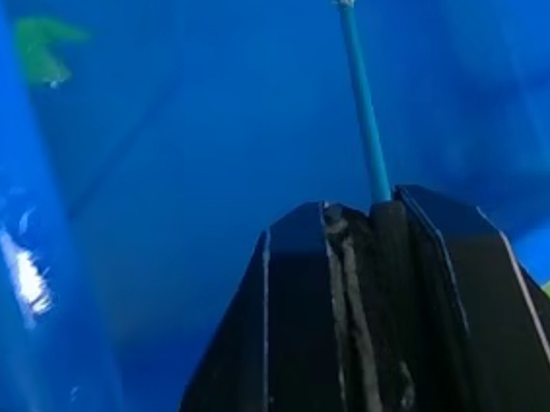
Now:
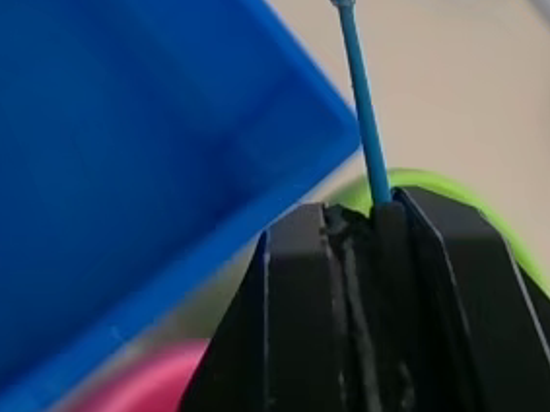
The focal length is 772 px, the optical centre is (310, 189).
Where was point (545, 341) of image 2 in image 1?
on the gripper
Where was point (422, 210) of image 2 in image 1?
on the gripper
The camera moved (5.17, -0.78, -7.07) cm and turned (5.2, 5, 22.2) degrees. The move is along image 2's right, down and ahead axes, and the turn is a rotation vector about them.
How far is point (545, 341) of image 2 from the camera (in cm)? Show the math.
In image 1: it moves with the camera, so can't triangulate
Depth by eye ≈ 6.5 cm
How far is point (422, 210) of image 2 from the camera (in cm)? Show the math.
In image 1: it moves with the camera, so can't triangulate
Depth by eye ≈ 8.1 cm
